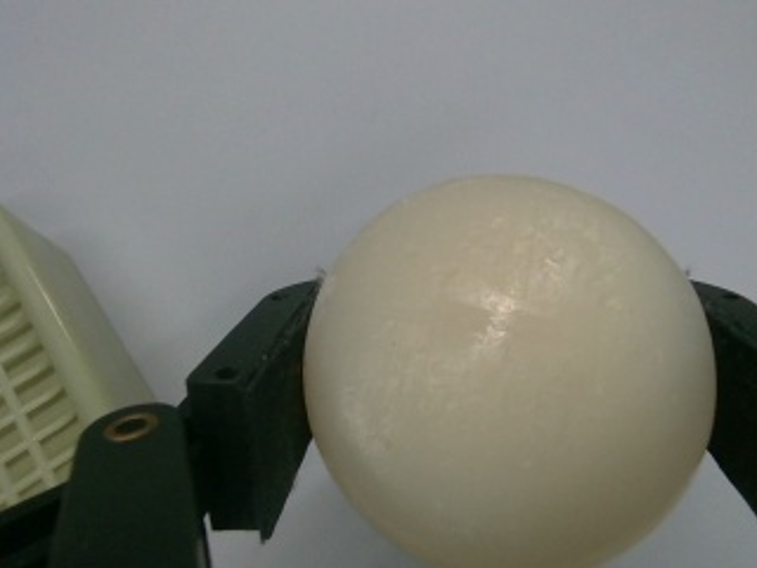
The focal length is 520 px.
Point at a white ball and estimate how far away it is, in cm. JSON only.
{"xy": [512, 377], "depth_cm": 6.8}
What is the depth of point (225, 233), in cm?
19.1
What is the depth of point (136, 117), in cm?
21.9
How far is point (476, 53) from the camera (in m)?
0.243
